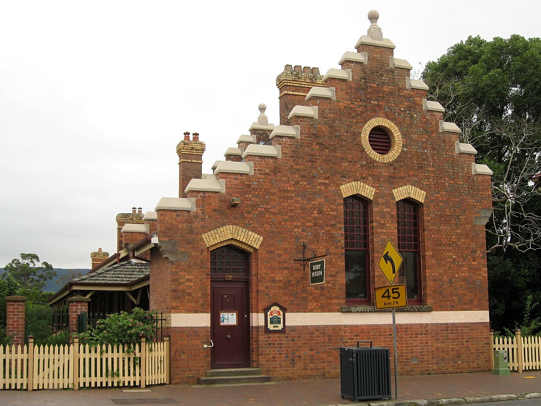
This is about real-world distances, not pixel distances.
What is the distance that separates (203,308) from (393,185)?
642 centimetres

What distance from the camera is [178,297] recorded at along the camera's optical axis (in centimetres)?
1536

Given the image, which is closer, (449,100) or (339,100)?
(339,100)

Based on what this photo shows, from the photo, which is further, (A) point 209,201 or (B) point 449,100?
(B) point 449,100

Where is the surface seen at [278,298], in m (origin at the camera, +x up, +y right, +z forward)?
(-2.45, 0.21, 16.28)

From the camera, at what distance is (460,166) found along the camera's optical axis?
18.8 m

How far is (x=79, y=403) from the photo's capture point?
12.2 meters

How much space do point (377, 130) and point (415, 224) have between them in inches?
115

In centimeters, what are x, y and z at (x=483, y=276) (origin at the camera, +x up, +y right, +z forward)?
(-215, 623, 1860)

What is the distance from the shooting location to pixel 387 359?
12.9 m

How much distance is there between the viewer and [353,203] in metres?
17.8

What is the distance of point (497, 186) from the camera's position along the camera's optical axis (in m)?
24.4

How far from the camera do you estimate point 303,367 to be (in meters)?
16.3

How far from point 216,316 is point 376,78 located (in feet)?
26.4

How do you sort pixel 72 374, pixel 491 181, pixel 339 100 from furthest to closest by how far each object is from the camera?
1. pixel 491 181
2. pixel 339 100
3. pixel 72 374

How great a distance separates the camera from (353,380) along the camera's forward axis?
12.6 metres

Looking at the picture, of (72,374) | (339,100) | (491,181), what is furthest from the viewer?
(491,181)

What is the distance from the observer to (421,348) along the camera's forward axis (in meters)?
17.6

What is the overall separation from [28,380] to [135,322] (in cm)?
255

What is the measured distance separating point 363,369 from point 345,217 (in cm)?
573

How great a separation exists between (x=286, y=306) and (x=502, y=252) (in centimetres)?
1194

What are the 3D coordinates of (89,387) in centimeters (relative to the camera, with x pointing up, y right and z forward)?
(-412, -405, 1423)

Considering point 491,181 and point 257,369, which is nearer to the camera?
point 257,369
